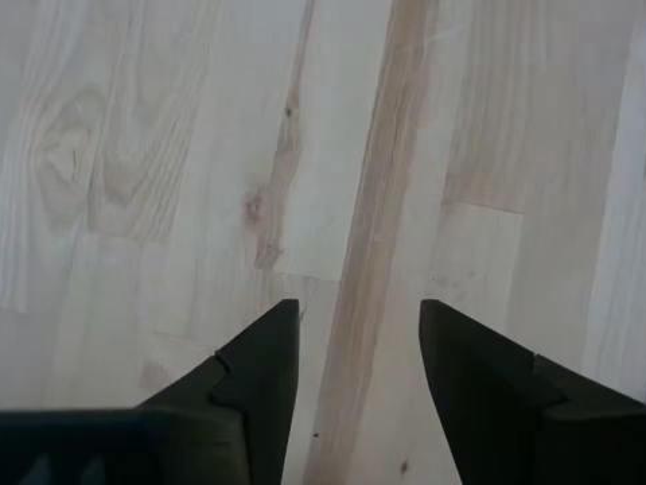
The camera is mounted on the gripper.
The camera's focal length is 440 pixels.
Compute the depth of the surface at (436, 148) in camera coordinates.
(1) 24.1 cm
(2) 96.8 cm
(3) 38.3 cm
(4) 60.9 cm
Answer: 1
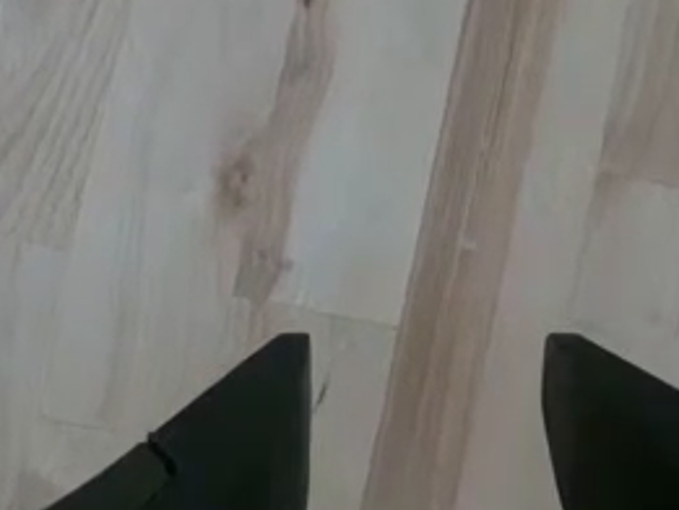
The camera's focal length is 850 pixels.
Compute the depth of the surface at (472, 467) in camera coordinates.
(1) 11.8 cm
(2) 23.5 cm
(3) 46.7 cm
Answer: 2
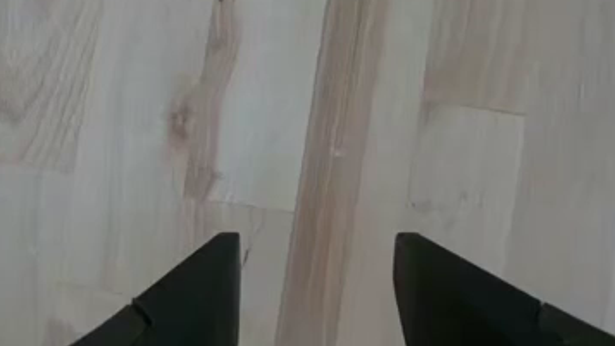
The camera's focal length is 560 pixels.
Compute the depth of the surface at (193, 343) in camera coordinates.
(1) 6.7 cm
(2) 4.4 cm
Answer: 1
